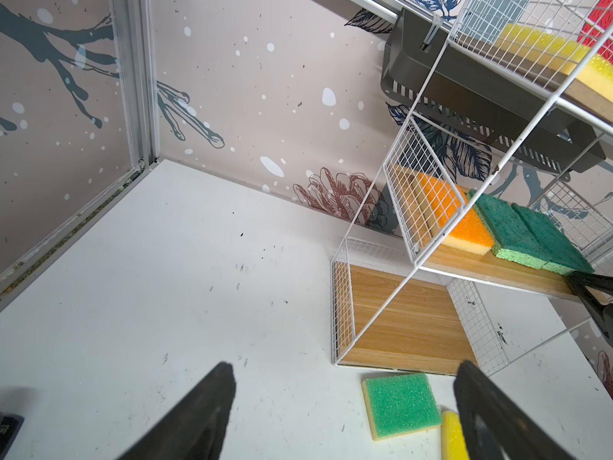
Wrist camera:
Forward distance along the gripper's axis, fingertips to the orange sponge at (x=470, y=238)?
approx. 195 millimeters
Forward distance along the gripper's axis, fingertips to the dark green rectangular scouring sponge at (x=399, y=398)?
approx. 178 millimeters
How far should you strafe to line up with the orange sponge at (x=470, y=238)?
right by 150 millimeters
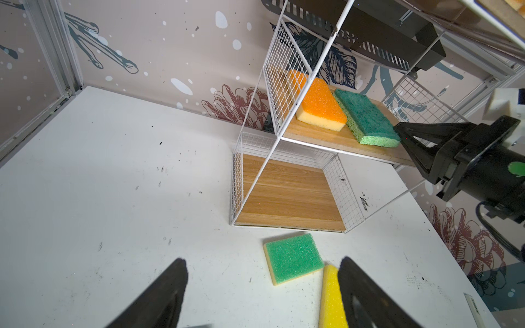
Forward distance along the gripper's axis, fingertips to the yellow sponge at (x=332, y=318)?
approx. 113 millimeters
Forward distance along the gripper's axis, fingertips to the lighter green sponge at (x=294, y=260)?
approx. 184 millimeters
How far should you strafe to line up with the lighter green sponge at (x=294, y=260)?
right by 69 millimeters
